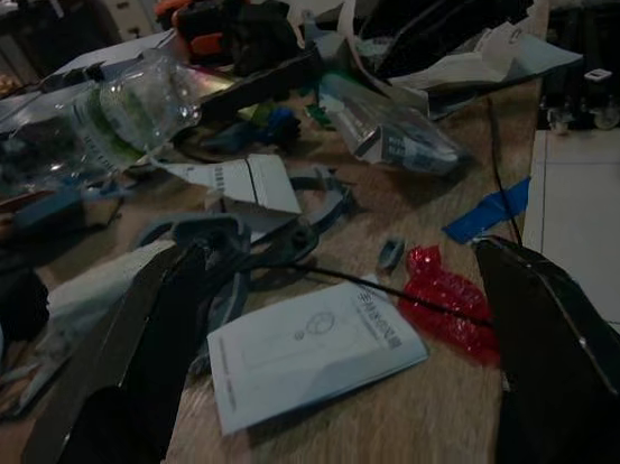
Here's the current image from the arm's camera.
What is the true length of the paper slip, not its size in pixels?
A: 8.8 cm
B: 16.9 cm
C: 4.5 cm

A

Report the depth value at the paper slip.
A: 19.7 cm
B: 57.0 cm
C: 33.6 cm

A

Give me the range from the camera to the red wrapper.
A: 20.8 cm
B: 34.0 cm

A

